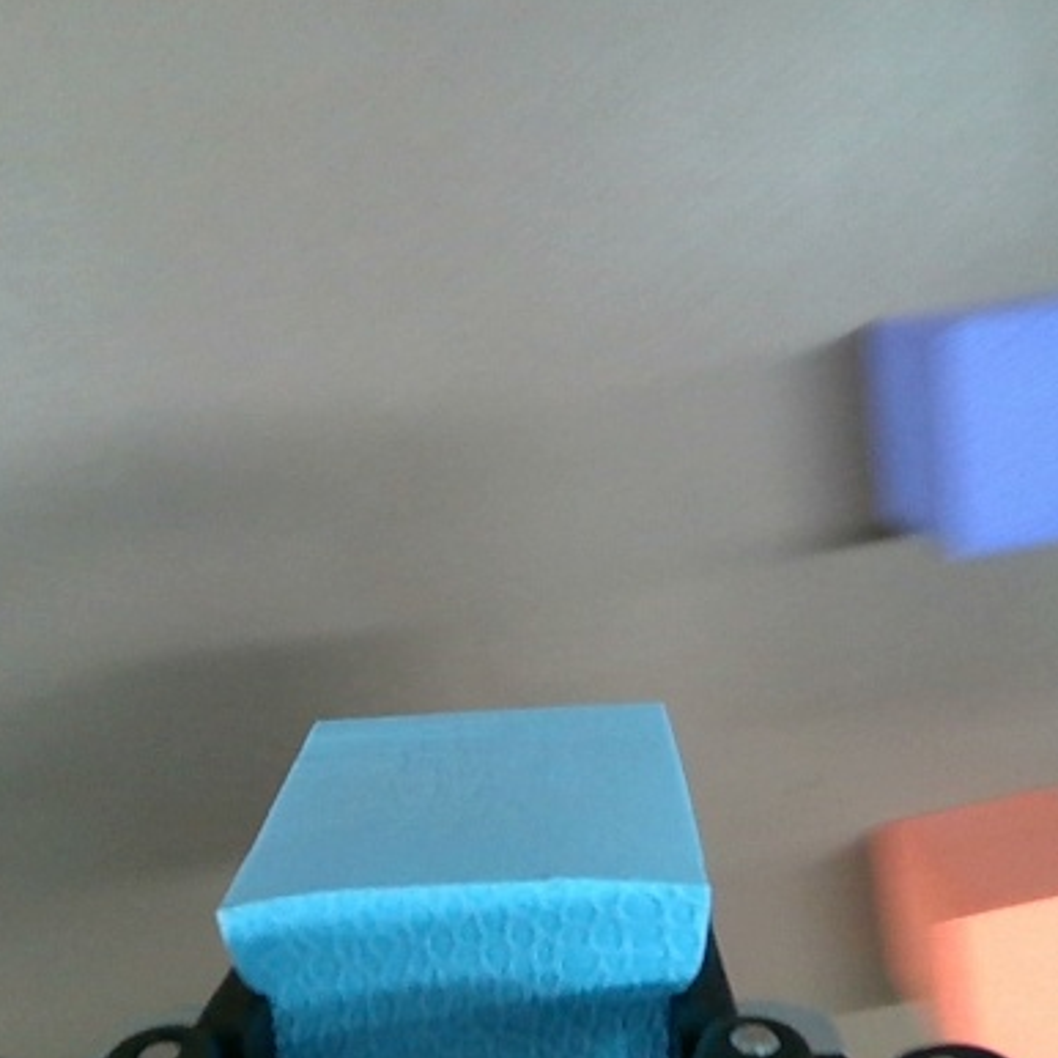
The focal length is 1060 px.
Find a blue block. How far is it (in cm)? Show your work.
Position in the image: (1034, 420)
Edge pixels: (1025, 303), (1054, 540)
Span in the image = √((1054 - 1025)² + (540 - 303)²) = 239 px
Physical span ≈ 6.1 cm
Depth = focal length · physical span / span in the image = 1060 · 6.1 / 239 = 27.1 cm
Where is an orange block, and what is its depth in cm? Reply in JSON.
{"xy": [1029, 919], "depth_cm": 30.3}
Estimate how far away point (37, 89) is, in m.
0.288
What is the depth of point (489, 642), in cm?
33.3
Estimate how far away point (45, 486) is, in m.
0.315
